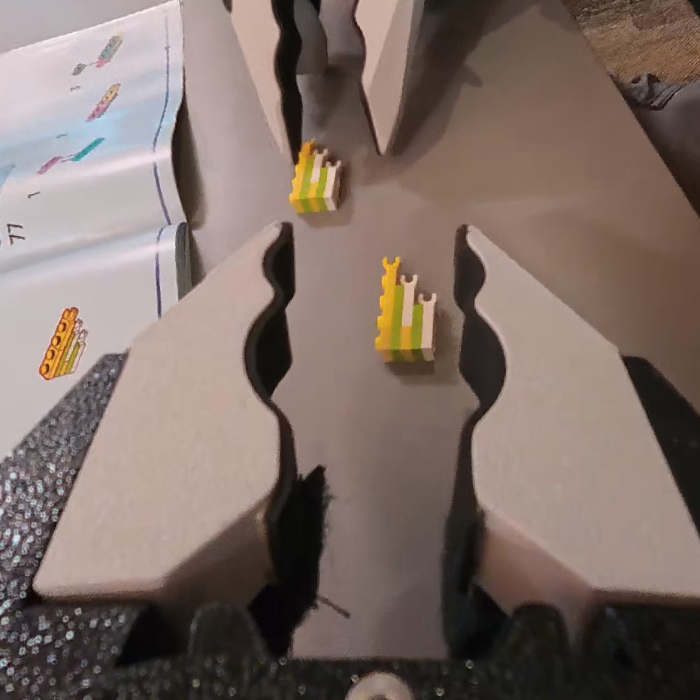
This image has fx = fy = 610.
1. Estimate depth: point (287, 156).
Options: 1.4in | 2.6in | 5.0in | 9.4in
9.4in
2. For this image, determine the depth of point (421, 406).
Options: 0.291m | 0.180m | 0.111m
0.180m
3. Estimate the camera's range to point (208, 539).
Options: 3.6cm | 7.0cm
7.0cm
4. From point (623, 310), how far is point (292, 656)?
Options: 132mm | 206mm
132mm
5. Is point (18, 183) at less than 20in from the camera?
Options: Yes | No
Yes
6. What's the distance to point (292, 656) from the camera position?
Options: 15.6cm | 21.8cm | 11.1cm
15.6cm
